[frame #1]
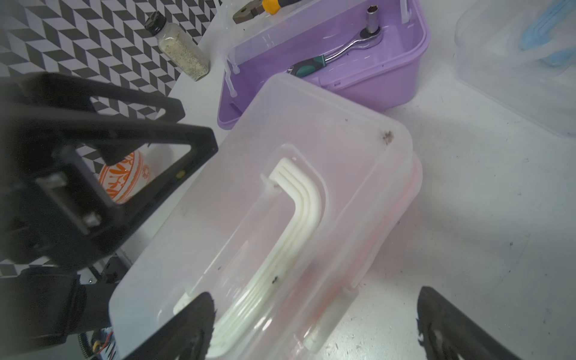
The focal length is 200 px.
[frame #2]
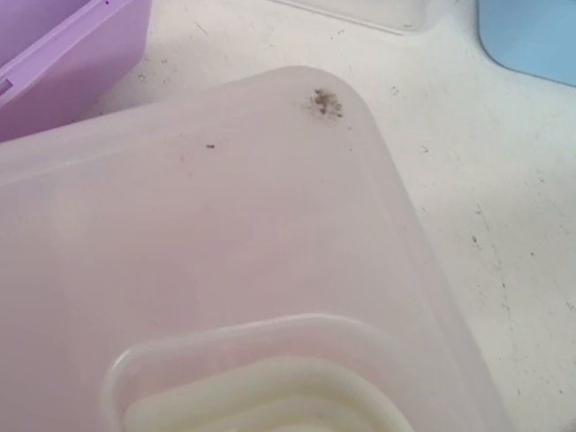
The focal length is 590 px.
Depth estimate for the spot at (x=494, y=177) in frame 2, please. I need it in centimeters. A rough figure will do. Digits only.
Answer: 33
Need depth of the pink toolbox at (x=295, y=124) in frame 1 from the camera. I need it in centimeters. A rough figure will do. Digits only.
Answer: 15
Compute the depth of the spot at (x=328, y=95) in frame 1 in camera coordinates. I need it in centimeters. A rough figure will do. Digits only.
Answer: 14
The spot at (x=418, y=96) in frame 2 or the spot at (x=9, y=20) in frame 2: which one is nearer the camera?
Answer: spot at (x=9, y=20) in frame 2
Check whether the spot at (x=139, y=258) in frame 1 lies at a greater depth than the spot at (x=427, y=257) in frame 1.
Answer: no
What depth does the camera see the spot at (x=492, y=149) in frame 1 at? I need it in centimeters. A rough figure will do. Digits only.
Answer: 21
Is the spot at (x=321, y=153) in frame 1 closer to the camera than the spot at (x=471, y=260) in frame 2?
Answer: yes
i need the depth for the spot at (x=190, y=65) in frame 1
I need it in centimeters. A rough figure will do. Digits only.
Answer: 45
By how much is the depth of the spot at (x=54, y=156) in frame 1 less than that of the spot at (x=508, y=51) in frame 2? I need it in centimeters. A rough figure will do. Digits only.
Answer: 25
